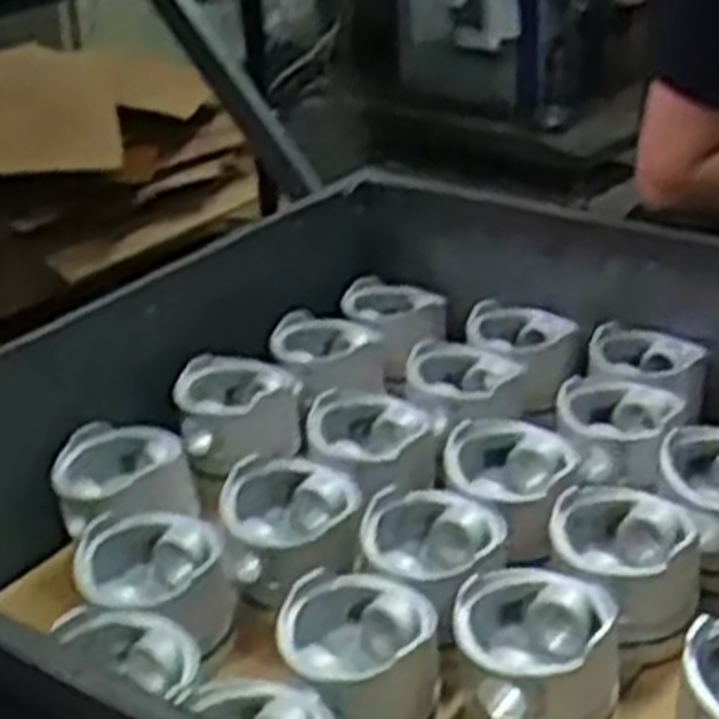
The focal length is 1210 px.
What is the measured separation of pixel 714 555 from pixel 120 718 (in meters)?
0.48

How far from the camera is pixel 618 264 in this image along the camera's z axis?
1148 mm

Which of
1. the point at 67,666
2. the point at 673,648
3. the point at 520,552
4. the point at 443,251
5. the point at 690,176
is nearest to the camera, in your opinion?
the point at 67,666

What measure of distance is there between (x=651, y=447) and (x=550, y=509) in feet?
0.40

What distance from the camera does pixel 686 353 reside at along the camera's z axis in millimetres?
1109

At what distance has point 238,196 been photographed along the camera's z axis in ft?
7.87

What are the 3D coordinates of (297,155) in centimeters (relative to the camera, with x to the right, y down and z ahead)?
(-6.4, -21.0, 128.0)

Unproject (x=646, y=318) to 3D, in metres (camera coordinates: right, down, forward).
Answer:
(0.289, -0.041, 1.221)

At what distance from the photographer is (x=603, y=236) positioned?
1142 mm

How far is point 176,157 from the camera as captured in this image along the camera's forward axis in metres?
2.35

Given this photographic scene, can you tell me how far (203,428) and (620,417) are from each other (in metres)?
0.36

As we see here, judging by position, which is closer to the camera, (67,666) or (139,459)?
(67,666)

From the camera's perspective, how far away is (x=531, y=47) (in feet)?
9.41

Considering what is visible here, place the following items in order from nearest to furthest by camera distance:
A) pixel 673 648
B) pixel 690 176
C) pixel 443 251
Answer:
pixel 673 648 < pixel 690 176 < pixel 443 251

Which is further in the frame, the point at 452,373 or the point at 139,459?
the point at 452,373

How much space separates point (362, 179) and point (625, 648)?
572 mm

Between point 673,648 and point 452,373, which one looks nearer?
point 673,648

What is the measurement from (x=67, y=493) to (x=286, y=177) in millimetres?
529

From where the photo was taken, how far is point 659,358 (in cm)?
114.4

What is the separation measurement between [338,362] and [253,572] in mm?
301

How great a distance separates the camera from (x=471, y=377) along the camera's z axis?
3.674ft

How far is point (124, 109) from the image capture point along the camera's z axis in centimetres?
227.3

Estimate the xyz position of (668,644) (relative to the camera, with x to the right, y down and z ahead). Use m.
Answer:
(0.220, 0.203, 0.848)
